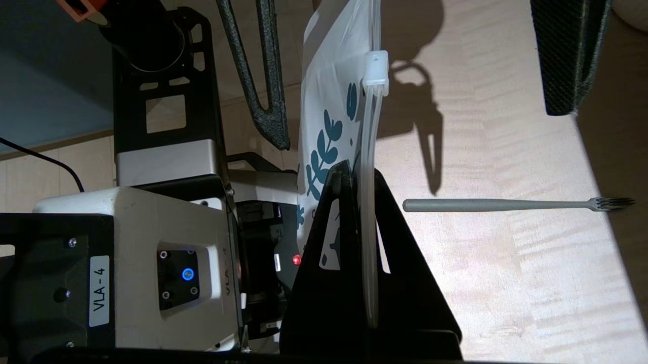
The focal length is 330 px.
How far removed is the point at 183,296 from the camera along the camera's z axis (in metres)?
0.437

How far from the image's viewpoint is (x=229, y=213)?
471mm

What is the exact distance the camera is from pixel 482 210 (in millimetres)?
278

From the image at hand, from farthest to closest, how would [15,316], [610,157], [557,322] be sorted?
[610,157]
[557,322]
[15,316]

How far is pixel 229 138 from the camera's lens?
1.134m

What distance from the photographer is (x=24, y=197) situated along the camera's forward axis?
1.244 metres

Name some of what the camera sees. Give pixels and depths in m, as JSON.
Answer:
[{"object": "toothbrush", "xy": [507, 205], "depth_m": 0.275}]

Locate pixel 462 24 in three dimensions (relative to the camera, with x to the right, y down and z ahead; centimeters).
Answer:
(13.3, -15.3, 31.7)

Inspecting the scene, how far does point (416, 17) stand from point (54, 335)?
37.5 centimetres

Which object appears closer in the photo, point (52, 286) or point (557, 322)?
point (52, 286)

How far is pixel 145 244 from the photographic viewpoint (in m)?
0.244

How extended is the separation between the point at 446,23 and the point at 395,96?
91 mm

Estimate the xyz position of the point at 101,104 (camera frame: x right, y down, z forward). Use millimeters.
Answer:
(-704, -242, 1020)

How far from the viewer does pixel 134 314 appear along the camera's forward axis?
21.8 cm

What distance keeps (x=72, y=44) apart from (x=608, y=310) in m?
1.089

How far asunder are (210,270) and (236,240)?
0.092 m

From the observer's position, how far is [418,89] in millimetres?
307

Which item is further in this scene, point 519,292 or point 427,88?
point 427,88
